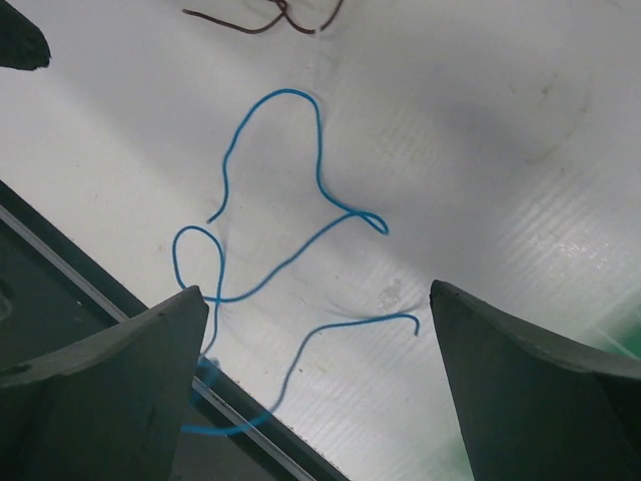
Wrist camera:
Q1. Of the point at 260,252 and the point at 441,150, which has the smaller depth?
A1. The point at 441,150.

Q2. Give the depth of the point at 452,282 relative to the camera. No need to be exact. Say it as you would aloud.
A2. Nineteen centimetres.

Q3. camera to the point at 173,301 distance pls
No need to be exact. Say it as you would aloud.
A3. Thirteen centimetres.

Q4. At what distance from the camera does the point at 333,423 appear? No need to be exact. Say it as you would aloud.
A4. Twenty-four centimetres.

Q5. Check whether the distance from the camera to the point at 524,334 exceeds 16 centimetres. Reply YES or NO.
A5. NO.

Q6. From this vantage point, how far off is the point at 553,269? No need to be exact. Say it as you would aloud.
A6. Eighteen centimetres.

